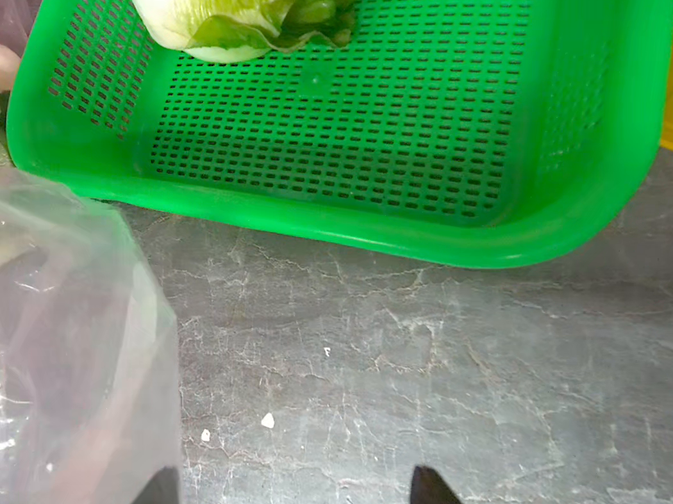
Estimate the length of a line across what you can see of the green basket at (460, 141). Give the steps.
Actual size ≈ 37.1 cm
Opposite edges: (19, 72), (666, 72)
Size in pixels = 666 - 19 = 647 px
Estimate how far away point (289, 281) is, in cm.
30.9
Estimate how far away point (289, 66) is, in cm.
34.3
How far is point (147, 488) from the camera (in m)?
0.09
